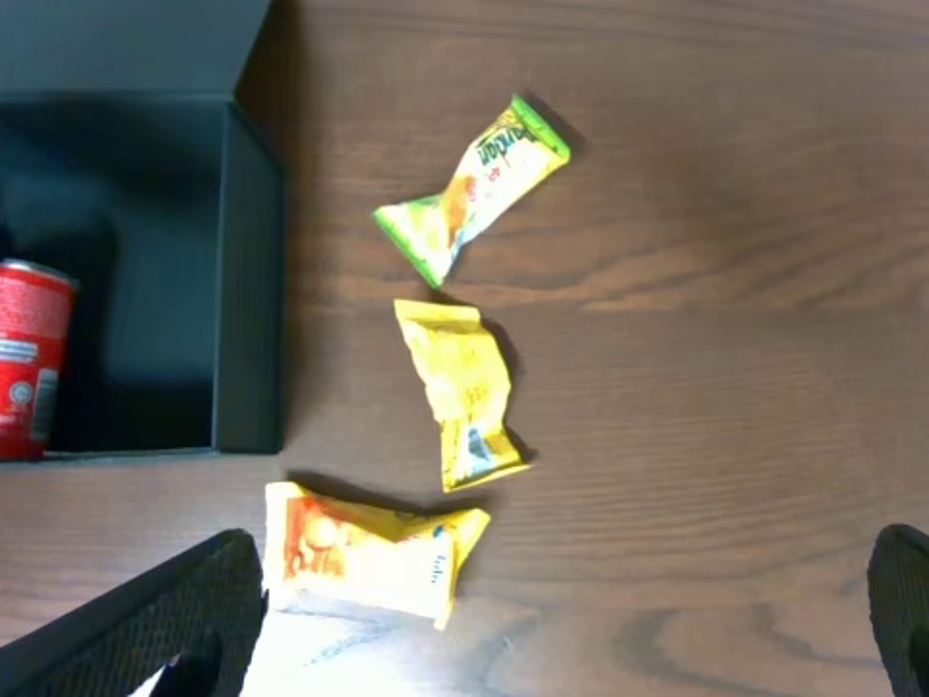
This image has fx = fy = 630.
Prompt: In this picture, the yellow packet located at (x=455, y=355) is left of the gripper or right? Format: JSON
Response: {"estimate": "left"}

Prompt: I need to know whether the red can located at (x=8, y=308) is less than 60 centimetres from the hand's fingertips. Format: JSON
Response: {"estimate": true}

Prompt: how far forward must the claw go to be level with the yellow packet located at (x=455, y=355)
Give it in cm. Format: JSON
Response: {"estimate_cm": 24.7}

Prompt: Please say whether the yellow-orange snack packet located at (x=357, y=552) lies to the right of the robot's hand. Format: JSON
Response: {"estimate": false}

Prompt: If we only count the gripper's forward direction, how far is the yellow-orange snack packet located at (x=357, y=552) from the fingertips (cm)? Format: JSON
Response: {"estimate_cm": 17.9}

